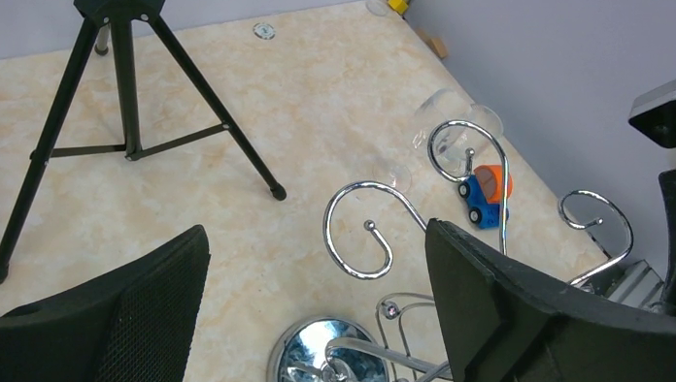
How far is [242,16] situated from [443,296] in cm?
74.3

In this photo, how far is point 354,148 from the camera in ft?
2.267

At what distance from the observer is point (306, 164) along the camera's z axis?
2.110ft

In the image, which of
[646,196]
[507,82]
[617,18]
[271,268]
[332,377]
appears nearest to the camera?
[332,377]

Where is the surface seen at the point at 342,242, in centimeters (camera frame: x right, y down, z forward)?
(0.5, 7.3, 59.8)

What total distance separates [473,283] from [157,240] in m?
0.479

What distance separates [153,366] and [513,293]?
8.1 centimetres

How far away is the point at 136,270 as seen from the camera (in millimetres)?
97

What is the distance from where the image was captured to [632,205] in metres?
0.775

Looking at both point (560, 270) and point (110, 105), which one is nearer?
point (110, 105)

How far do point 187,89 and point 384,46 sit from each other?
0.418 metres

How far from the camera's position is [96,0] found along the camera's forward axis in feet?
1.051

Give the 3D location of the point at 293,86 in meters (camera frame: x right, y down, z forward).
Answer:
(-0.077, -0.180, 0.714)

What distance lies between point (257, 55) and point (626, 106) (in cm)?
64.1

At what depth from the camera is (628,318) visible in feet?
0.219

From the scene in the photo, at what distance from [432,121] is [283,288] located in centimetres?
43.4

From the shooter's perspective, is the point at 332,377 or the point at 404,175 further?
the point at 404,175

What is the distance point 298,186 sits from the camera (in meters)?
0.618

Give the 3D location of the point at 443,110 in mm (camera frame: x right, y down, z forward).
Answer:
(203, -157, 815)

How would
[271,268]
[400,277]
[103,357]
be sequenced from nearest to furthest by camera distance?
[103,357] < [271,268] < [400,277]

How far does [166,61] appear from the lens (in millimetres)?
649

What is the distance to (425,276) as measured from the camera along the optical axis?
2.024ft

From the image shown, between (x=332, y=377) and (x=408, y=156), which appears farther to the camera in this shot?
(x=408, y=156)
